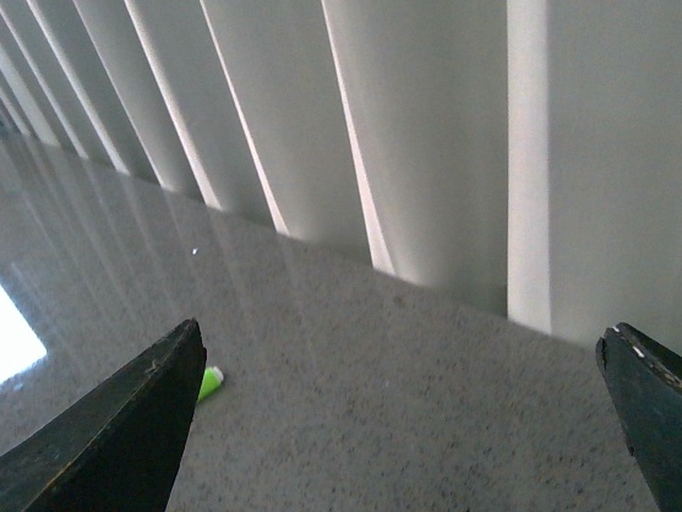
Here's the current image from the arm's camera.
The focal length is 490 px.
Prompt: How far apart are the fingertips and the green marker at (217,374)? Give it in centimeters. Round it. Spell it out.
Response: thirty-one centimetres

